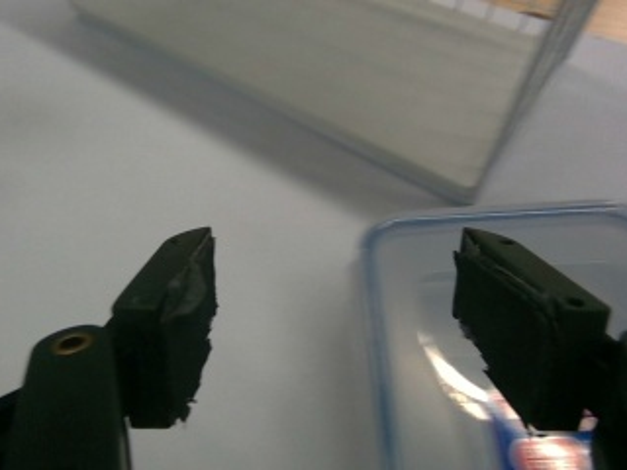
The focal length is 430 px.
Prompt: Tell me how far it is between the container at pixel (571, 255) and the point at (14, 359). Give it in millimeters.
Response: 318

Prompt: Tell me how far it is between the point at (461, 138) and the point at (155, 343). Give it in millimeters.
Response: 263

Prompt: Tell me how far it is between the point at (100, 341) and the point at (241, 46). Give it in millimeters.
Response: 325

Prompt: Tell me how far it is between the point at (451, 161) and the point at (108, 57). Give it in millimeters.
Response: 294

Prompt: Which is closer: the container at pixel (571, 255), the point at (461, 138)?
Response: container at pixel (571, 255)

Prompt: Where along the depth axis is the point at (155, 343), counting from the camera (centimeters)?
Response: 6.7

